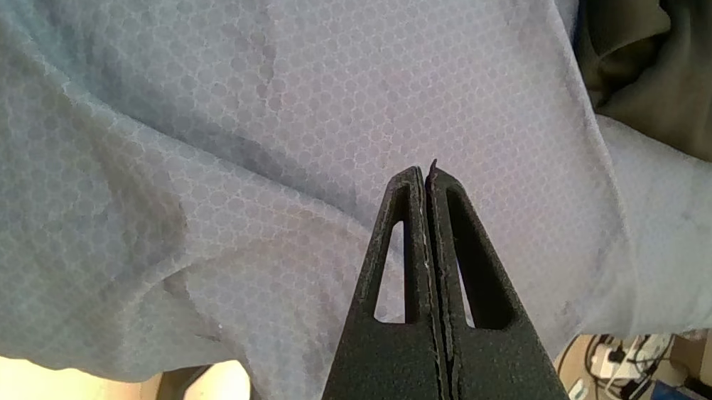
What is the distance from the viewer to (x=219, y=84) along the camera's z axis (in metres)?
0.20

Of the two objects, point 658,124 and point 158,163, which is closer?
point 158,163

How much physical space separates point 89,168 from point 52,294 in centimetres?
6.1

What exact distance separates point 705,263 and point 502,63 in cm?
32.3

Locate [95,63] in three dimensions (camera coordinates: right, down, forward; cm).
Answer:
(-10.1, -5.3, 18.5)

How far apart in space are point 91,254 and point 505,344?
17.9 centimetres

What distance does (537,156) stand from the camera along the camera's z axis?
28.4cm

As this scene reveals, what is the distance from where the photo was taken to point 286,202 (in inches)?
7.95

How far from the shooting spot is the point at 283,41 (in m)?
0.20

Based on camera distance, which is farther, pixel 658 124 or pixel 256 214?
pixel 658 124

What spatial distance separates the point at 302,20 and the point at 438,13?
75 mm

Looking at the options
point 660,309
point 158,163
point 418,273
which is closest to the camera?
point 418,273

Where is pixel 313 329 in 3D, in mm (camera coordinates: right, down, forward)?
(-22, 68, 245)

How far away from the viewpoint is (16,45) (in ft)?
0.57

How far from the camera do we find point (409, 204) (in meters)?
0.11

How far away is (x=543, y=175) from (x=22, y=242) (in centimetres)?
27.7

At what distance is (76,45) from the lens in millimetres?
182

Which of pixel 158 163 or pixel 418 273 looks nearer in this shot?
pixel 418 273

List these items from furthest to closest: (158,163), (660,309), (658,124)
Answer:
1. (660,309)
2. (658,124)
3. (158,163)

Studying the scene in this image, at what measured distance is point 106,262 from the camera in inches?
7.71

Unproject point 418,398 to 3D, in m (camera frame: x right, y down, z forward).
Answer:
(0.009, 0.030, 0.069)

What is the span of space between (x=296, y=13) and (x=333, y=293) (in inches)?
5.34

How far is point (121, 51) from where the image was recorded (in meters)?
0.18
